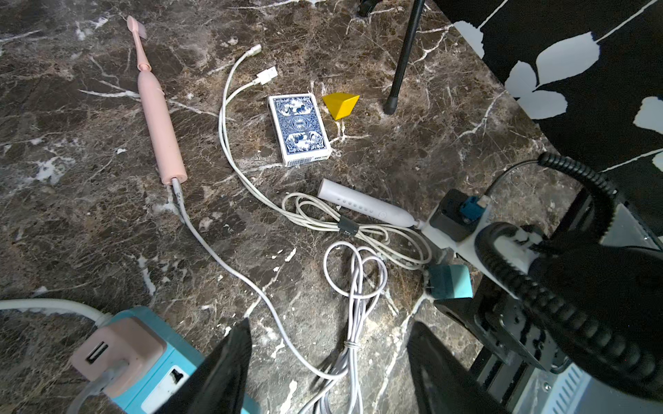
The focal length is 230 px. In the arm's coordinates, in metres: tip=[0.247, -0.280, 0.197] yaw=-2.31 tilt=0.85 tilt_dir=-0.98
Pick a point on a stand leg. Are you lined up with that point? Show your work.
Stand leg: pixel (403, 60)
Spot straight below the gripper: (282, 306)
Offset right in the image ≈ 0.144 m
Offset up in the image ≈ 0.304 m
Image right, in the arm's axes = (cos(yaw), sin(yaw)) = (cos(-2.31), sin(-2.31)) = (-0.674, -0.739)
Image up, in the arm's axes = (-sin(yaw), cos(yaw)) = (0.739, -0.674)
Move = offset right * image right + offset up * image up = 0.144 * (-0.674, -0.739) + 0.304 * (0.739, -0.674) = (0.128, -0.311) m
Target = tip + move = (0.247, -0.280) + (0.128, -0.311) = (0.375, -0.591) m
Length of the move = sqrt(0.128^2 + (-0.311)^2) = 0.336 m
Lined up (within 0.02 m)? 0.336 >= 0.02, so no
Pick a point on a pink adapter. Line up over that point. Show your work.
Pink adapter: pixel (118, 349)
Spot straight below the gripper: (282, 306)
Offset right in the image ≈ -0.116 m
Offset up in the image ≈ -0.020 m
Image right, in the arm's axes = (cos(yaw), sin(yaw)) = (cos(-2.31), sin(-2.31)) = (-0.674, -0.739)
Image up, in the arm's axes = (-sin(yaw), cos(yaw)) = (0.739, -0.674)
Move = offset right * image right + offset up * image up = -0.116 * (-0.674, -0.739) + (-0.020) * (0.739, -0.674) = (0.063, 0.099) m
Target = tip + move = (0.247, -0.280) + (0.063, 0.099) = (0.310, -0.181) m
Length of the move = sqrt(0.063^2 + 0.099^2) = 0.117 m
Lined up to begin with (within 0.02 m)? 0.117 >= 0.02, so no
